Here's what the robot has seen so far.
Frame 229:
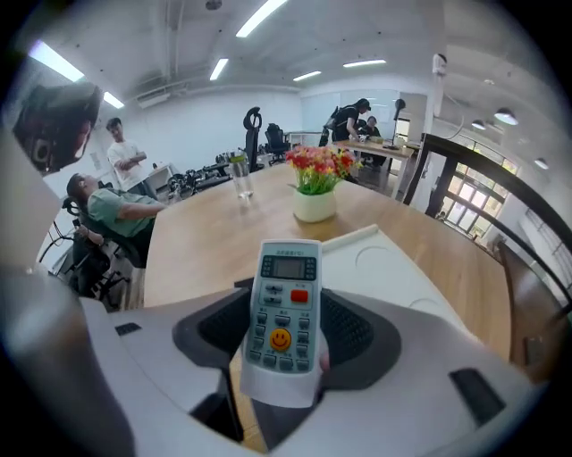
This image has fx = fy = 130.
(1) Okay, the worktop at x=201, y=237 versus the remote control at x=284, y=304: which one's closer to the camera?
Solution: The remote control.
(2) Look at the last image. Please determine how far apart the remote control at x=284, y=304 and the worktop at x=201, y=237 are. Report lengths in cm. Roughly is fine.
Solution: Approximately 37 centimetres.
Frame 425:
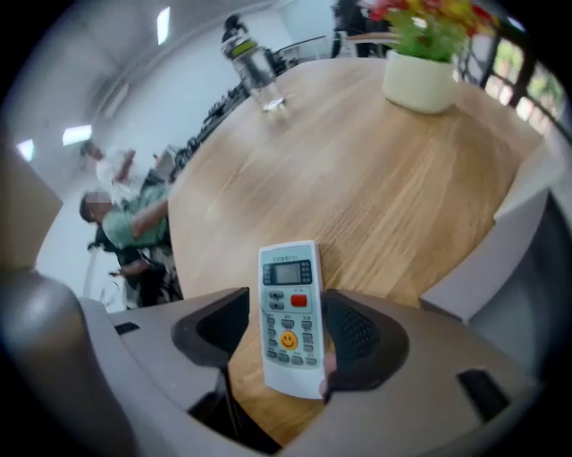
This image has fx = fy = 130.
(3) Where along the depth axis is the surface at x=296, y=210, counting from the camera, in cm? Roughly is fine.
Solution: Approximately 10 centimetres.
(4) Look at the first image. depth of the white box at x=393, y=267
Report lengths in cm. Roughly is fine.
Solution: Approximately 16 centimetres.
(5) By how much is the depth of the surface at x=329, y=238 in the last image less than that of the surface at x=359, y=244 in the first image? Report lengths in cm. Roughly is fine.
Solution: 11 centimetres.
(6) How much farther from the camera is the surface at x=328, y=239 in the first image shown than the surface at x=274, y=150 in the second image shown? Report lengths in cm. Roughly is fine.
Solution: 16 centimetres.
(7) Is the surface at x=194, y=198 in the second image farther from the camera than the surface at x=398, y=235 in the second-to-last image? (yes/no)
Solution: No.
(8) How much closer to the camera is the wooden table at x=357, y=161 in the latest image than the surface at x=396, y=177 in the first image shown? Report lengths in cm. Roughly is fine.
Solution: 243 centimetres.
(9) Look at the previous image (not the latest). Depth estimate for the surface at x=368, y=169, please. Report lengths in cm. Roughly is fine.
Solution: Approximately 290 centimetres.
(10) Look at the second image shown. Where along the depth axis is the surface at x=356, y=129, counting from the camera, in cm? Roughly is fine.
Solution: Approximately 11 centimetres.
